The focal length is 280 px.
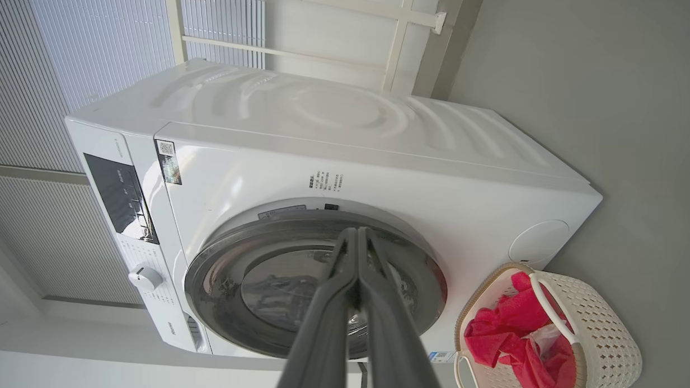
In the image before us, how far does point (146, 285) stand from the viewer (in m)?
0.496

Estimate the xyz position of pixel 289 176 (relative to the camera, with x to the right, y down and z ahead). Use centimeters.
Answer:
(-8.0, -2.5, 39.9)

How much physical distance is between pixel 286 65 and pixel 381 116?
789mm

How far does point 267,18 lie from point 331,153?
38.61 inches

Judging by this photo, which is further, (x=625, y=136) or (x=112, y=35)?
(x=112, y=35)

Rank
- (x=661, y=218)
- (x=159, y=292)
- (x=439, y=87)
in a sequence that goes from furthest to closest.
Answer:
1. (x=439, y=87)
2. (x=159, y=292)
3. (x=661, y=218)

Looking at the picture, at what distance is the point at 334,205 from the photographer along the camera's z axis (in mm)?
430

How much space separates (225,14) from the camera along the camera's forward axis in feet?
3.573

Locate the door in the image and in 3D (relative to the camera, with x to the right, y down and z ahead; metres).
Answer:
[214,265], at (-0.205, 0.113, 0.432)

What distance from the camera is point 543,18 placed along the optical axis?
65.6 cm

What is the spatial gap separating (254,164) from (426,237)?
0.297 m

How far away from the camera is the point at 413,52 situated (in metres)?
1.200

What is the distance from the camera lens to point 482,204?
1.414ft

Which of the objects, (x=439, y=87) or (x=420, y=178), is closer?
(x=420, y=178)

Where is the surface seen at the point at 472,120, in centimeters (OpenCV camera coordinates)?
(29.8, -17.2, 65.7)

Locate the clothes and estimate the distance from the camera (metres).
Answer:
(511, 337), 0.431 metres

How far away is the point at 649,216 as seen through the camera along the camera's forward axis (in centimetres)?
37.9

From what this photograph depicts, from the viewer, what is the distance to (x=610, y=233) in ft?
1.423

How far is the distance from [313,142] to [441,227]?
24.7cm
